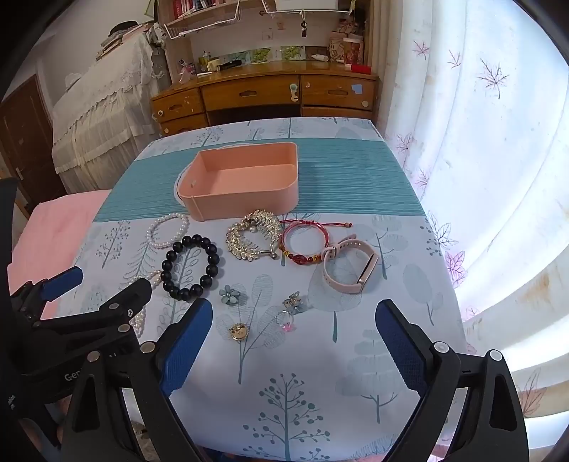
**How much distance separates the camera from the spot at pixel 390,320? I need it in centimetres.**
about 9.2 cm

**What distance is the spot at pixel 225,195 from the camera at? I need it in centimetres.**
about 26.8 cm

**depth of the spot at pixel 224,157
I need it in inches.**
about 14.0 in

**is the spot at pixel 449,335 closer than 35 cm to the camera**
yep

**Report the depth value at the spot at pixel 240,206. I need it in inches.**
about 11.2 in

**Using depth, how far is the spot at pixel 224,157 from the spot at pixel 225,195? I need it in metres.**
about 0.133 m

